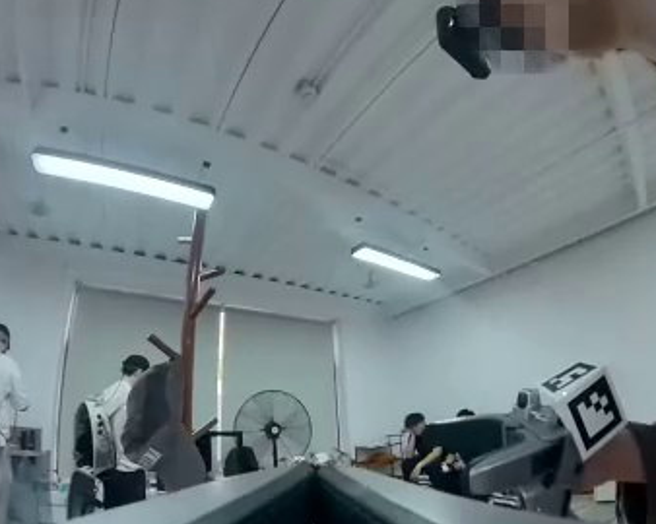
[request] Tell me the distance from the viewpoint to the stand @ (x=189, y=346). A rough figure will do.
[reply] About 0.6 m
[request] In this picture, how far from the camera is point (x=414, y=78)? A rough figure will do.
[reply] About 1.6 m
[request] I need to know which of point (x=495, y=131) and point (x=431, y=319) is farther from the camera.
[reply] Point (x=431, y=319)
[request] Tell me the distance between point (x=495, y=131) and the stand @ (x=189, y=346). A rough figure will do.
[reply] About 2.3 m
